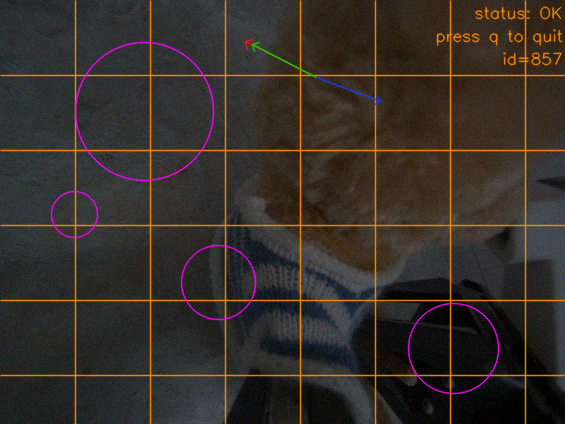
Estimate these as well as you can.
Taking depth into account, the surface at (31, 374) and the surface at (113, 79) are 0.162 m apart.
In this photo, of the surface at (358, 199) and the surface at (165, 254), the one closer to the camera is the surface at (358, 199).
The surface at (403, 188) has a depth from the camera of 0.063 m.
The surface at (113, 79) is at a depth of 0.167 m.
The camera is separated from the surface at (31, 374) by 0.100 m.
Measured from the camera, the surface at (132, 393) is 0.118 m away.
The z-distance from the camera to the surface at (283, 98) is 0.068 m.
